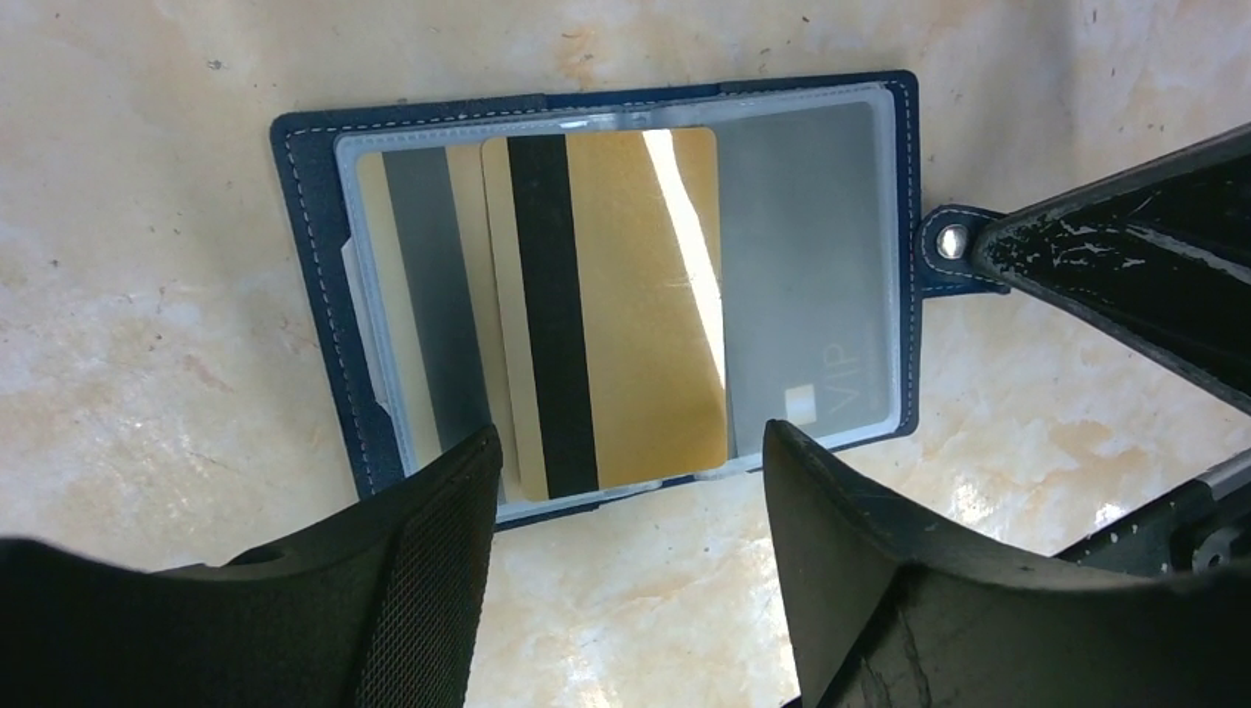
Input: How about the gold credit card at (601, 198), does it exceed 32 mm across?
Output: yep
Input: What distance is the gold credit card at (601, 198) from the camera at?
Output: around 148 mm
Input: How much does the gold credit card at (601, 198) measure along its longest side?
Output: around 86 mm
